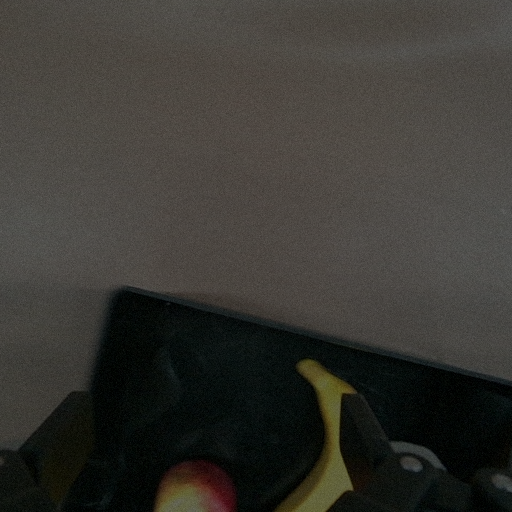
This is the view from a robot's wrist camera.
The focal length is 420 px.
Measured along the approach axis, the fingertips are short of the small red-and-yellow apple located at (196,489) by 16.8cm.
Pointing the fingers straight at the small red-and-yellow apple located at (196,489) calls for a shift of 2.8cm left and 14.6cm down.
